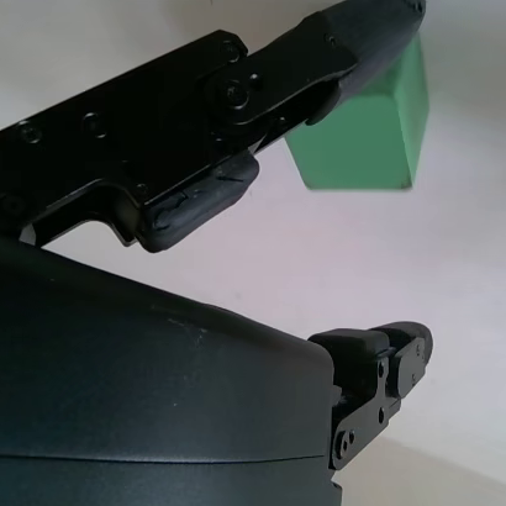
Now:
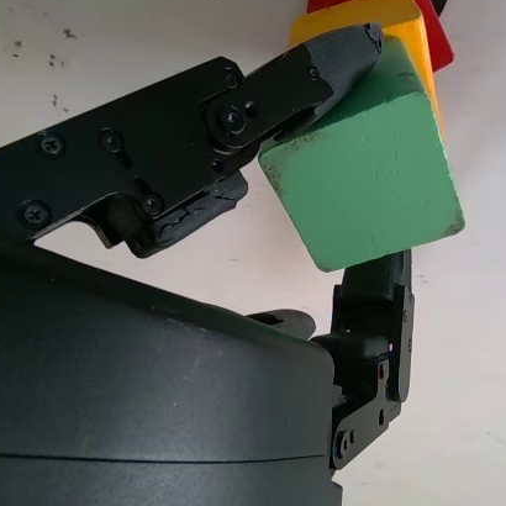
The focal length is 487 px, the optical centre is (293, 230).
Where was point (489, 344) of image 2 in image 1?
out of view
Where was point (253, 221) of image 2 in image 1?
[499, 273]
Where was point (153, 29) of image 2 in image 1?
[491, 99]
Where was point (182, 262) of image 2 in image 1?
[401, 281]
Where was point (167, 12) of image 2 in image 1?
out of view
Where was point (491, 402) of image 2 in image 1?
out of view
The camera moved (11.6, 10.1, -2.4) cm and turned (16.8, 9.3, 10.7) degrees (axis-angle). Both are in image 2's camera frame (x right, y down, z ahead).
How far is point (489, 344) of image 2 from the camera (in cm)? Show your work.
In image 1: out of view, so can't triangulate
Depth ~ 38.4 cm
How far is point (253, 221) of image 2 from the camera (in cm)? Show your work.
In image 1: (499, 273)
Lens distortion: small
Without the rotation = (499, 273) rotated by (-16.8, -9.3, -10.7) degrees = (438, 385)
Parallax in x = 438 - 253 = 185 px
Pixels from centre = 438 - 293 = 145 px
Depth = (focal length * move right - pixels from centre * move ahead) / parallax = (487 * 11.6 - 145 * (-2.4)) / 185 = (5649.2 - (-348)) / 185 = 5997.2 / 185 = 32.4 cm
